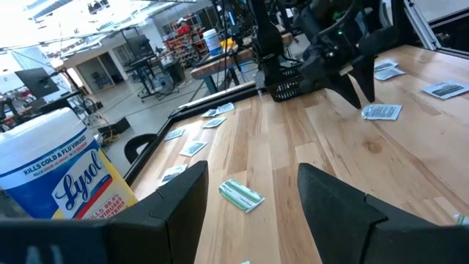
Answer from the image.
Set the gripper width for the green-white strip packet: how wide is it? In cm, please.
Approx. 3.6 cm
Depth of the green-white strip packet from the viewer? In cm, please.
Approx. 36.7 cm
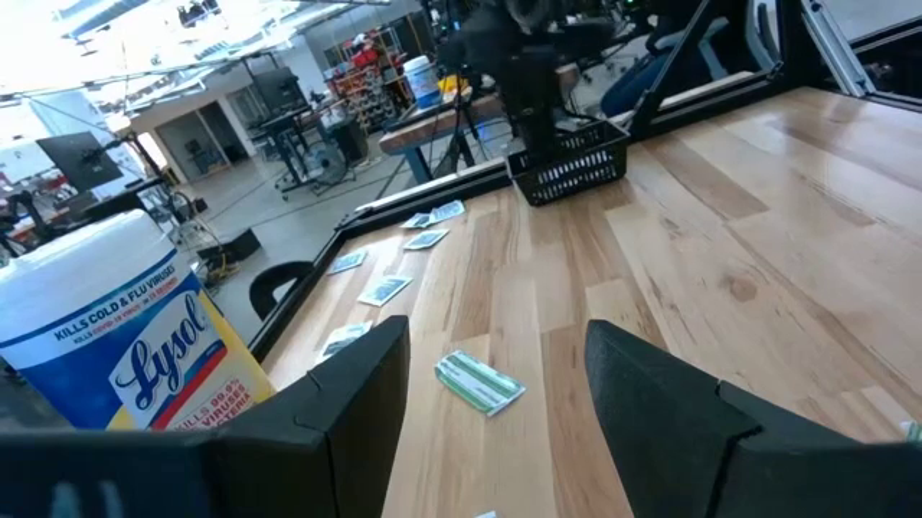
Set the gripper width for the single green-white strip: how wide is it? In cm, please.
Approx. 3.5 cm
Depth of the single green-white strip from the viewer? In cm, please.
Approx. 37.0 cm
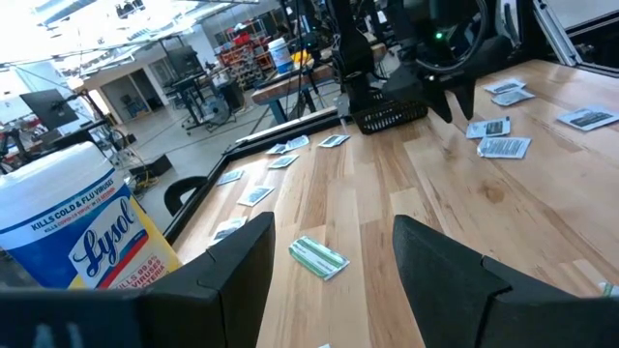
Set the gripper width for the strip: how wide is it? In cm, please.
Approx. 3.5 cm
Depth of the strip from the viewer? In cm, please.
Approx. 36.7 cm
